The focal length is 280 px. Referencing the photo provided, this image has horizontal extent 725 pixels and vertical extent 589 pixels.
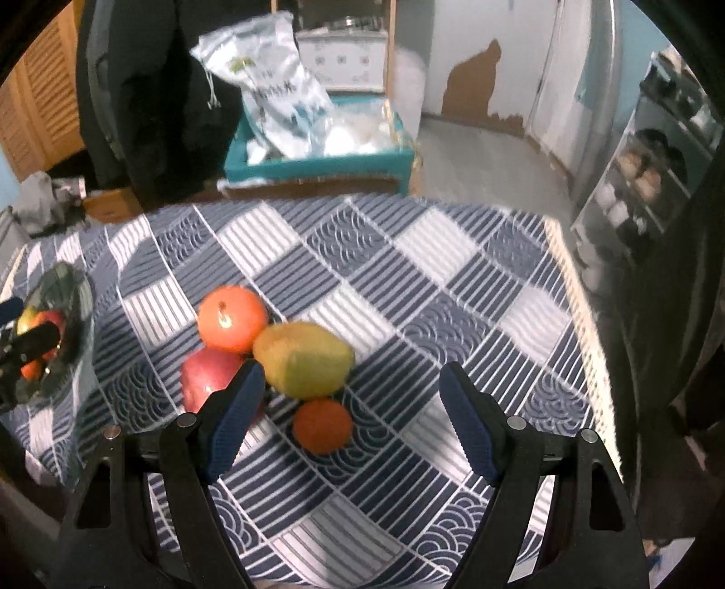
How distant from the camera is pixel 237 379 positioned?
0.093 metres

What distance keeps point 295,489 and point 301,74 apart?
2.303 feet

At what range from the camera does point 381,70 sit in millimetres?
530

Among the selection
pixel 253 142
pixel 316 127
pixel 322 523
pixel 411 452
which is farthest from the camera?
pixel 253 142

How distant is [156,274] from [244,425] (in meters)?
0.290

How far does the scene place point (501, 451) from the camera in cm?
6.1

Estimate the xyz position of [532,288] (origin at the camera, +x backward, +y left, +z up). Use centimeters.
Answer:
(-27.2, -20.8, 0.5)

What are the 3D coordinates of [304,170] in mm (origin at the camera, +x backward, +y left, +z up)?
(-455, 82, 216)

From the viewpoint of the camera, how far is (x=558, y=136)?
1.070 meters

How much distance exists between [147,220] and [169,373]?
0.770 ft

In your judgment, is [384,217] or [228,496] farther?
[384,217]

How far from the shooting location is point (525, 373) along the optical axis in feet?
0.766

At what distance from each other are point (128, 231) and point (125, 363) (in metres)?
0.205

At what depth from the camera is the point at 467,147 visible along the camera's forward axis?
1.177 m

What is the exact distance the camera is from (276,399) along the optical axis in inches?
9.07

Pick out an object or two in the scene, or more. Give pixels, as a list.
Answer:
- plate (68, 290)

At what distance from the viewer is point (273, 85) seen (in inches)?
16.89

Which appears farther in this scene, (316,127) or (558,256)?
(316,127)
